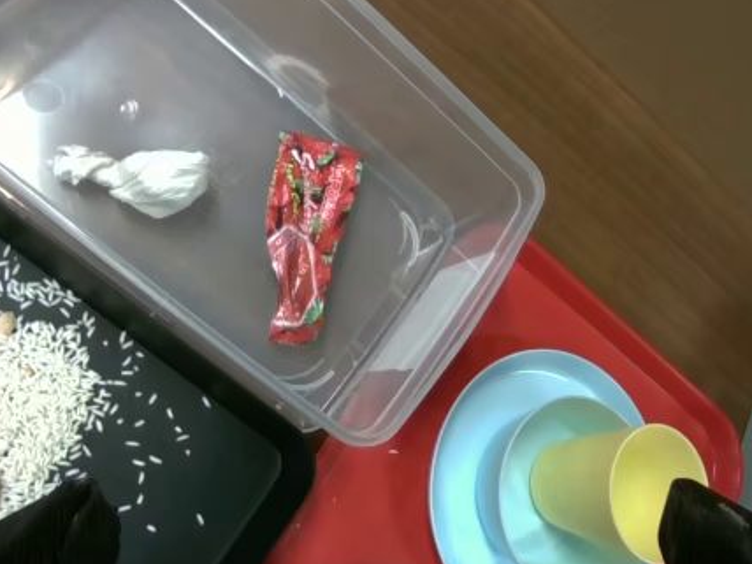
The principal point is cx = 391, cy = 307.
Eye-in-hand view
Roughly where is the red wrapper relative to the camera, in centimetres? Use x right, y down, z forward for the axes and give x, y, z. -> (-4.7, -8.0, 35.8)
